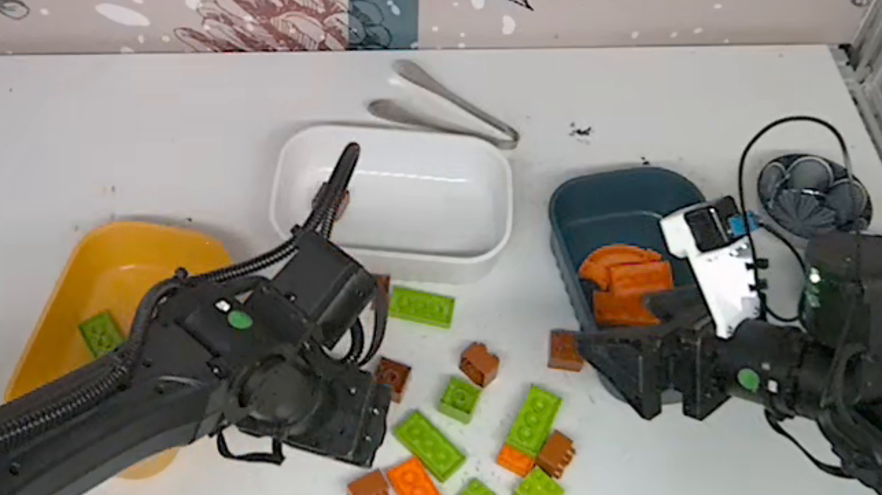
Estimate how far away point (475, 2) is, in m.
1.249
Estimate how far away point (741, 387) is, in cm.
69.0
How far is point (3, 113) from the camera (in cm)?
121.2
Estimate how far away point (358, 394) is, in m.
0.750
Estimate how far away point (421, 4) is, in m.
1.242
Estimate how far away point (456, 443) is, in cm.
91.6
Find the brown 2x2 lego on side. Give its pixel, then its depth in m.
(476, 362), 0.949 m
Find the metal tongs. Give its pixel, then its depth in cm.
(435, 103), 121.2 cm
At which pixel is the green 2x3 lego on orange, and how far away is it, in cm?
(531, 424), 91.7 cm
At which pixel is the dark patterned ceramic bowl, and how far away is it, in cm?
(804, 187), 107.2 cm
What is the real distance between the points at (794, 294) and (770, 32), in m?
0.392
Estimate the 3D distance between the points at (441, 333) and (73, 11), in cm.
61.0
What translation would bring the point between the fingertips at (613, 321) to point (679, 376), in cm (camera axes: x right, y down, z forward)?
2.1, 2.2, -9.3
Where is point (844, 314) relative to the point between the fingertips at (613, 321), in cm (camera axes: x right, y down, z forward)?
9.8, -3.4, -16.9
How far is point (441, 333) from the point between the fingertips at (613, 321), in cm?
24.4
